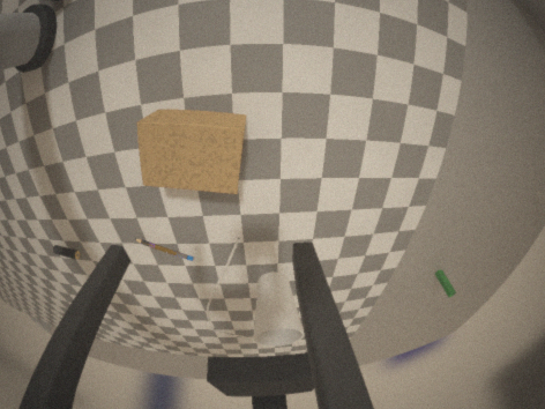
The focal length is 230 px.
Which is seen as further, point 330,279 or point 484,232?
point 484,232

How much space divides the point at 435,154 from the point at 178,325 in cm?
63.0

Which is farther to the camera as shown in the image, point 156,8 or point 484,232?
point 484,232

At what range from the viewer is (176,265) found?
34.7 centimetres

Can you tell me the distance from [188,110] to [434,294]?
2.815 meters

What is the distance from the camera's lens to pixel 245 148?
0.245 m

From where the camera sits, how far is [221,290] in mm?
393

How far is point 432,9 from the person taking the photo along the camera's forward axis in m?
0.149

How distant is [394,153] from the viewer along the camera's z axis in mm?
259

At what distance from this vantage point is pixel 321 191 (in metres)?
0.285

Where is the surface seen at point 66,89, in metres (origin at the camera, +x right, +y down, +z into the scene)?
(-0.249, -0.138, 0.171)

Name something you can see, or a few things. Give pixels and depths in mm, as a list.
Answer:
- cup (276, 312): 298 mm
- box (191, 149): 184 mm
- pencil (165, 250): 317 mm
- battery (66, 252): 301 mm

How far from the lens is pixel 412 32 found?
0.171m

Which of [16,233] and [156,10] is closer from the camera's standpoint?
[156,10]

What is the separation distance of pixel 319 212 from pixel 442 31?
0.294 m

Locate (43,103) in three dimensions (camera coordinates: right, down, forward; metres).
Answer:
(-0.301, -0.132, 0.170)

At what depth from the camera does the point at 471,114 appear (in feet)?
2.826

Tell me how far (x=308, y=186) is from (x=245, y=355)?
0.624m
